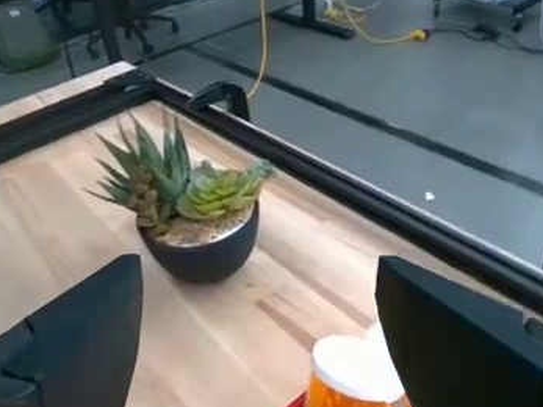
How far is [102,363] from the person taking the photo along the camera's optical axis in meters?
0.078

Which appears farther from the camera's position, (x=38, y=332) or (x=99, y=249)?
(x=99, y=249)

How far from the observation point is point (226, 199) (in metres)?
0.391

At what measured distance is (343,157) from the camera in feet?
6.946

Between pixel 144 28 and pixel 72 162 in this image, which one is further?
pixel 144 28

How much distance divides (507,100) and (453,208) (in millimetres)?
865

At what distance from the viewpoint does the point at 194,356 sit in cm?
37.0

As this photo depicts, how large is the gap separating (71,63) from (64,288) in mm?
3034

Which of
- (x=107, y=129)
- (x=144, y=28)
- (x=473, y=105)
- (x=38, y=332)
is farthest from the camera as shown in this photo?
(x=144, y=28)

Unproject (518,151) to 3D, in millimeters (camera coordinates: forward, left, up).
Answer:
(2055, -949, 205)

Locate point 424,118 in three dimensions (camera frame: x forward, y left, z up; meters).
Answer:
(2.313, -0.672, 0.380)

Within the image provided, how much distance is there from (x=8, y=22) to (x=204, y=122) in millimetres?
3065

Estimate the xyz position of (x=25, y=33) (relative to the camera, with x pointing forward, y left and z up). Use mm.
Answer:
(3085, 1588, 1098)

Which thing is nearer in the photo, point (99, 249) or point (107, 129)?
point (99, 249)

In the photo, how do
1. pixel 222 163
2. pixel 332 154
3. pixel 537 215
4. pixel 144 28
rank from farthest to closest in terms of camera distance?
pixel 144 28, pixel 332 154, pixel 537 215, pixel 222 163

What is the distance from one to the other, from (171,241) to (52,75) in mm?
3044

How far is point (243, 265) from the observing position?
44.0 centimetres

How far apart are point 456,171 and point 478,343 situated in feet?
6.615

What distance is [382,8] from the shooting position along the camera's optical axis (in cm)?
344.6

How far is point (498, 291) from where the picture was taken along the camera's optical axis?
0.397 meters

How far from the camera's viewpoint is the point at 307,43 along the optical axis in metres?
3.134

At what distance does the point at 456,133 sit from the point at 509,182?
0.368 metres

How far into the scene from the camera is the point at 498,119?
2.246 meters
